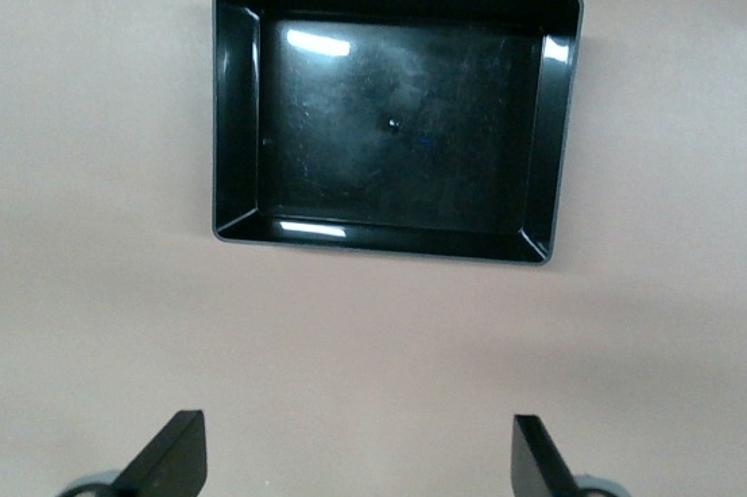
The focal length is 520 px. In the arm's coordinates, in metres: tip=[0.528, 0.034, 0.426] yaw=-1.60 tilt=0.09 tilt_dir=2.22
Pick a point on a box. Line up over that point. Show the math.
Box: at (237, 115)
Going straight down, the gripper lands at: (410, 226)
Error right in the picture ≈ -0.176 m
Error up in the picture ≈ 0.122 m
Picture right, in the arm's axes = (cos(yaw), sin(yaw)) = (cos(-1.60), sin(-1.60)) = (-0.029, -1.000)
Picture up, in the arm's axes = (-sin(yaw), cos(yaw)) = (1.000, -0.029)
Move = error right × picture right + error up × picture up = -0.176 × (-0.029, -1.000) + 0.122 × (1.000, -0.029) = (0.127, 0.172) m
Goal = tip + move = (0.528, 0.034) + (0.127, 0.172) = (0.655, 0.206) m
Distance to move = √(0.127² + 0.172²) = 0.214 m
Lined up before moving (within 0.02 m)? 0.214 ≥ 0.02, so no
